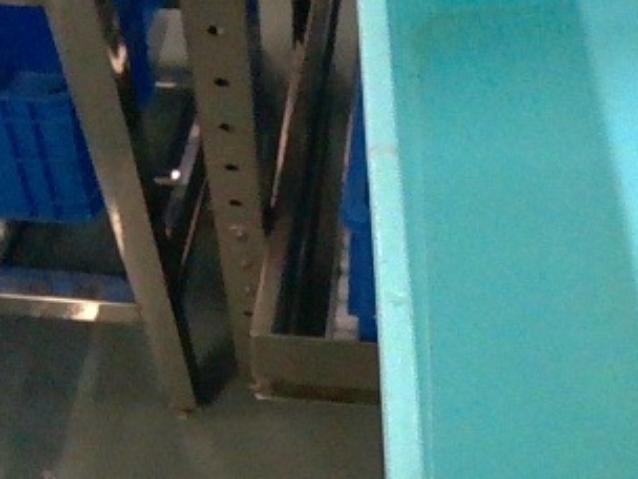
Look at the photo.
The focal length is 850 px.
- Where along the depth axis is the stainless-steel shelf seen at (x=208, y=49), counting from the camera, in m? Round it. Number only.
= 0.68
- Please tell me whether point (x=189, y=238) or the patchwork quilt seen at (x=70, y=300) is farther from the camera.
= no patchwork quilt in view
